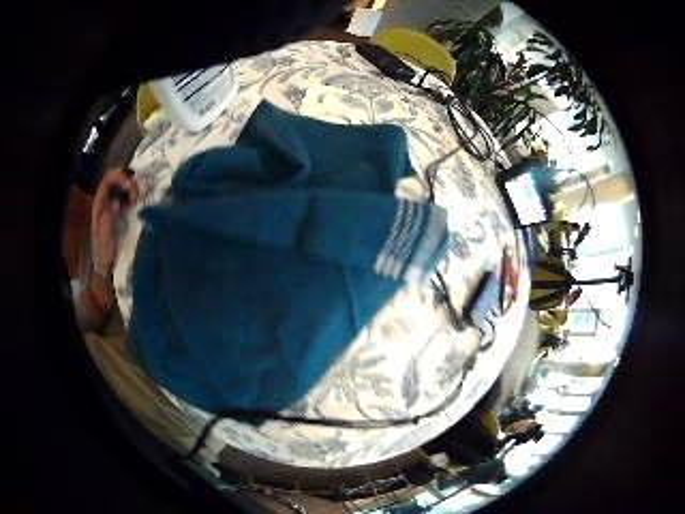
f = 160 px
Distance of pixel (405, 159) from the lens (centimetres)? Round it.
17 cm
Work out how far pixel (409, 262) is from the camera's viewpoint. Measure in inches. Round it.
5 in
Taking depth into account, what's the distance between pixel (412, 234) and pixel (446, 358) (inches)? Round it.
8 in
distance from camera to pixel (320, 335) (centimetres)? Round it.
11 cm
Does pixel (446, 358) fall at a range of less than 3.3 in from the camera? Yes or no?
no
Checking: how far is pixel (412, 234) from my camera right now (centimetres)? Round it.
11 cm
